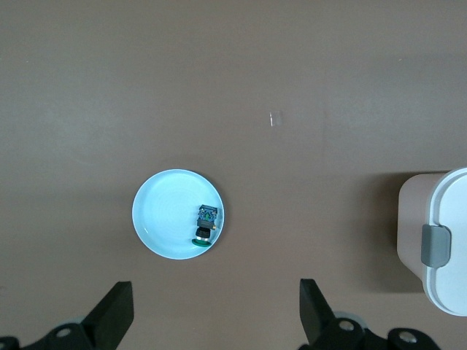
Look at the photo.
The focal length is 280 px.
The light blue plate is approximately 18.6 cm in width.
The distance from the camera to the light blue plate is 58.5 cm.
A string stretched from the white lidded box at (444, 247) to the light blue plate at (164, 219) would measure 49.2 cm.
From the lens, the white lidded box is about 42.7 cm away.
